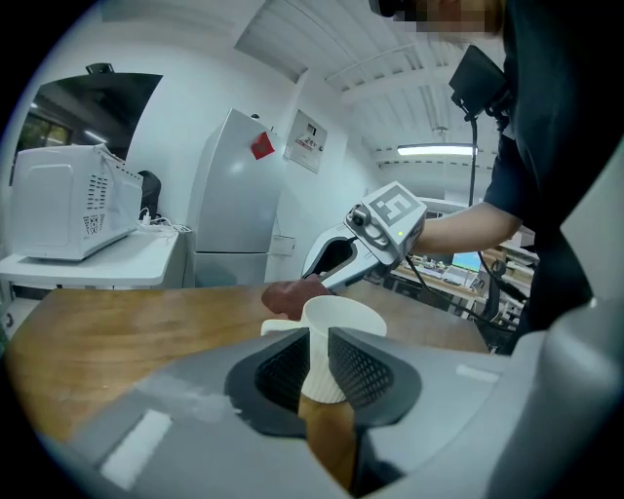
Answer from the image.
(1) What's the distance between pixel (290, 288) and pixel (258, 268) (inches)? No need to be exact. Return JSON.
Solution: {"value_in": 34}
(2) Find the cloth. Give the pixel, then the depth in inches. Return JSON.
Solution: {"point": [290, 293], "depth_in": 7}
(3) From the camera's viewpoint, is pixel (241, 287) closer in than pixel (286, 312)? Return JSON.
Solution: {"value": false}
